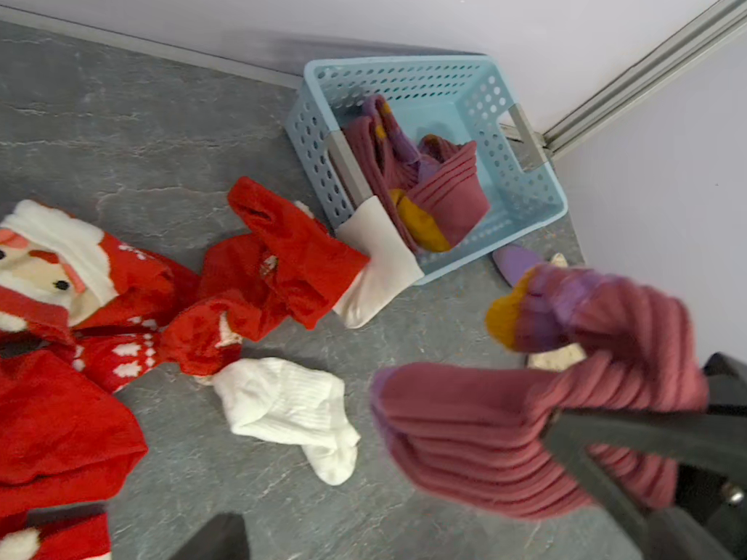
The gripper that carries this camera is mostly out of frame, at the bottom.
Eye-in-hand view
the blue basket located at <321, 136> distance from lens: 0.45 meters
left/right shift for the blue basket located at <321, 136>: left 0.10 meters
